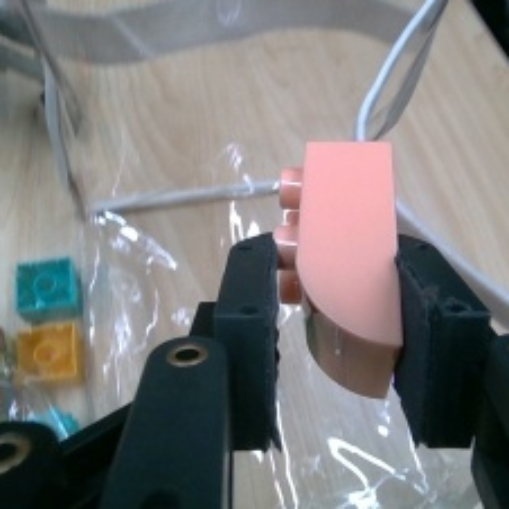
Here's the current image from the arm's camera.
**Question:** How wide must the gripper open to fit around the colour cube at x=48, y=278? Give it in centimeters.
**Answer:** around 3.5 cm

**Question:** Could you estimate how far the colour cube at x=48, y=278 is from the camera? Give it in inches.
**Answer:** around 11.5 in

